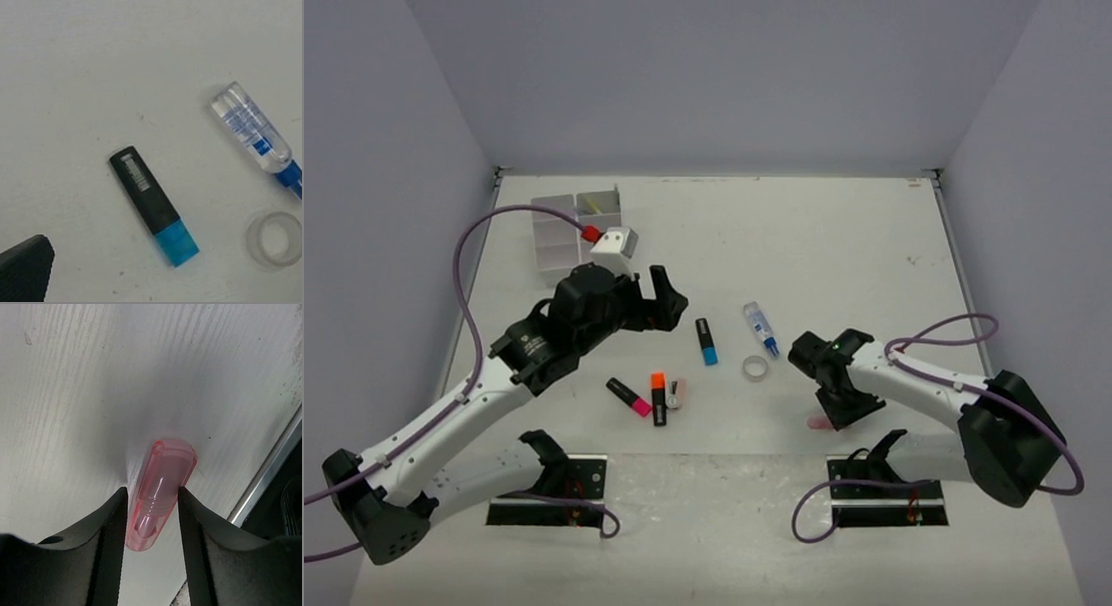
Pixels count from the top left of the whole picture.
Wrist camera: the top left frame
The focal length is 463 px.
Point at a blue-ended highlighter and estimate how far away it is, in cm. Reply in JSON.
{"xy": [154, 207], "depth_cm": 37.5}
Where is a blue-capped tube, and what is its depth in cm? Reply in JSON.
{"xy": [258, 140], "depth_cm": 41.2}
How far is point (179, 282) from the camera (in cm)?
38.7
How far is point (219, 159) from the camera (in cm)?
42.4
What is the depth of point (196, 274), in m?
0.394
